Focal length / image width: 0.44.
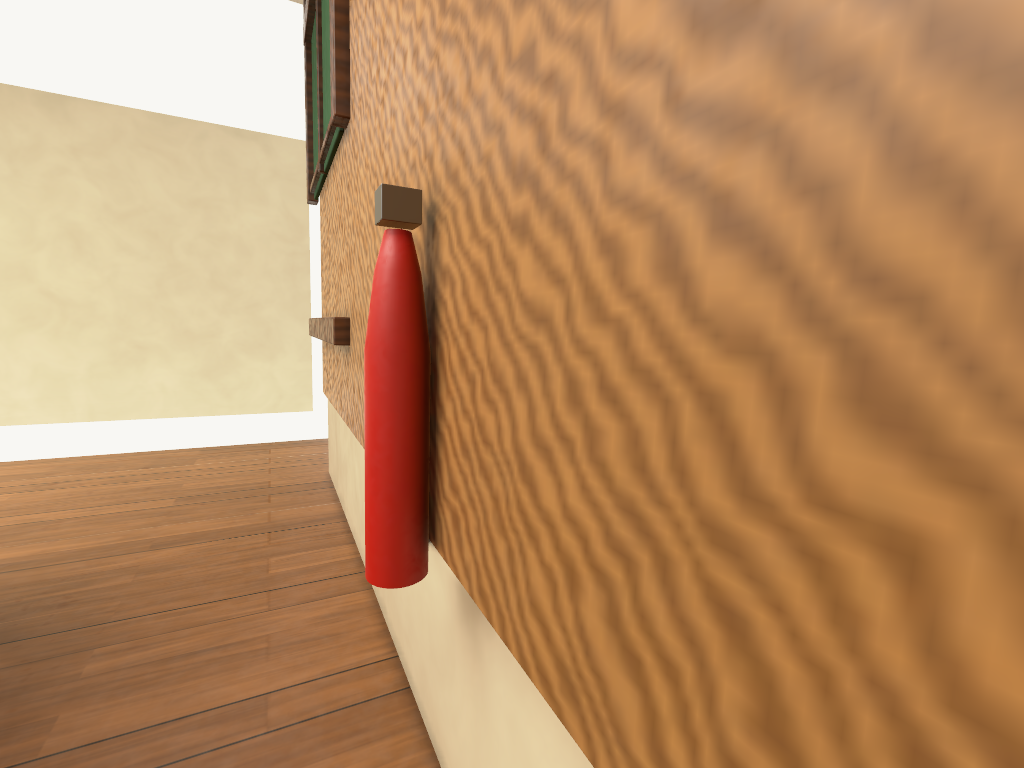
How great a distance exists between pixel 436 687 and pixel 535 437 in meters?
0.870

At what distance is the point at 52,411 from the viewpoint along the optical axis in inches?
161.37

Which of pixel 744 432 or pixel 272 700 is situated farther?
pixel 272 700

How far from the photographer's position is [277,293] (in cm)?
477.2

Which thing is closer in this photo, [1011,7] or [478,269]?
[1011,7]

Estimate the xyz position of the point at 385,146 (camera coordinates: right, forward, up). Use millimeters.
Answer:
(-266, 990, 499)

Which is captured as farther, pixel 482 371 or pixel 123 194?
pixel 123 194

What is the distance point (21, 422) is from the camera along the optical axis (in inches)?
158.14

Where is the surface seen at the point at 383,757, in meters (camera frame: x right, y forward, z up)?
(-0.284, 1.043, -0.827)

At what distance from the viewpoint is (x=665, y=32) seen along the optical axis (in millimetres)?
293

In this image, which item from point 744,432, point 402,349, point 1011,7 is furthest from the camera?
point 402,349

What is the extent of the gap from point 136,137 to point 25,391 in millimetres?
2383

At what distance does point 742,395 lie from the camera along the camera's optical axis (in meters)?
0.252

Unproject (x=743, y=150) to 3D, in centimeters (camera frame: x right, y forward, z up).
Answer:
(12.2, 24.7, 12.3)

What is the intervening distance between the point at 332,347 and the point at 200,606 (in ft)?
3.329

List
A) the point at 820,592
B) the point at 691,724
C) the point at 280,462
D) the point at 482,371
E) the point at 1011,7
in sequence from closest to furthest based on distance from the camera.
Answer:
the point at 1011,7, the point at 820,592, the point at 691,724, the point at 482,371, the point at 280,462

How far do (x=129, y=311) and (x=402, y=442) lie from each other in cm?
490.2

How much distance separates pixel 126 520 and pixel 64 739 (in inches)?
55.43

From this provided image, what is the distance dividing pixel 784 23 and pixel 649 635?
1.175 ft

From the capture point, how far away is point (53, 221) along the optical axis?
3.957m

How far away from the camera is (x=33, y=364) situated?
4007 mm

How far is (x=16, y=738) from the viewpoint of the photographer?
1.061m

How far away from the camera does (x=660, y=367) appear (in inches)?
11.98
